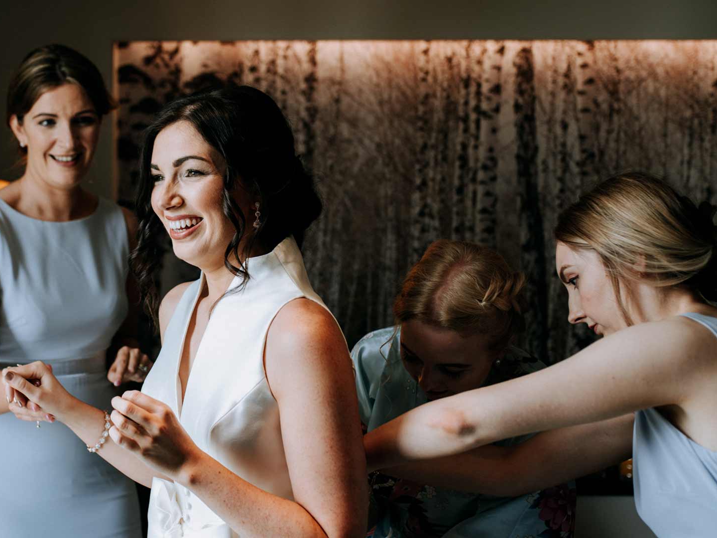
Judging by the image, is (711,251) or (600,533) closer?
(711,251)

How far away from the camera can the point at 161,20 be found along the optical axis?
357cm

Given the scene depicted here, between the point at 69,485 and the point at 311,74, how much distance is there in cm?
233

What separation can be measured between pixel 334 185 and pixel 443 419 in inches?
100

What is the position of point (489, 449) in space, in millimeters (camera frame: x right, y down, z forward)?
(270, 372, 1594)

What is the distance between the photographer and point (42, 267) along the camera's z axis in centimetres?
199

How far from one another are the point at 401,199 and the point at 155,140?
2454 mm

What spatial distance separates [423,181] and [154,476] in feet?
8.31

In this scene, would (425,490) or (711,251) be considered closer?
(711,251)

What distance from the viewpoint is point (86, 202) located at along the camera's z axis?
217 centimetres

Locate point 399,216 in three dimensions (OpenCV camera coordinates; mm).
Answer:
(199, -253, 3731)

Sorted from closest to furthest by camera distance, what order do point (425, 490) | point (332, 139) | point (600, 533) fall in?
1. point (425, 490)
2. point (600, 533)
3. point (332, 139)

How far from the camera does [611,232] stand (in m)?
1.34

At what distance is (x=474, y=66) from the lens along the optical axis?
12.1 ft

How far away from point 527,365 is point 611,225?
2.09ft

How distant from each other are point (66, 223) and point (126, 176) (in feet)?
5.24

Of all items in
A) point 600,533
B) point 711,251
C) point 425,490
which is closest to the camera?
point 711,251

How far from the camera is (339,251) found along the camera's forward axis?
12.3 feet

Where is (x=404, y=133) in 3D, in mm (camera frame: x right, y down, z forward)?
(222, -657, 3711)

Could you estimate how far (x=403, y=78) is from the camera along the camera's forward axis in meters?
3.69

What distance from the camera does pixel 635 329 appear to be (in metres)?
1.21

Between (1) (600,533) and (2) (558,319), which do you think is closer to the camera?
(1) (600,533)

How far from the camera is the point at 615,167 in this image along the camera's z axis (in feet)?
12.4
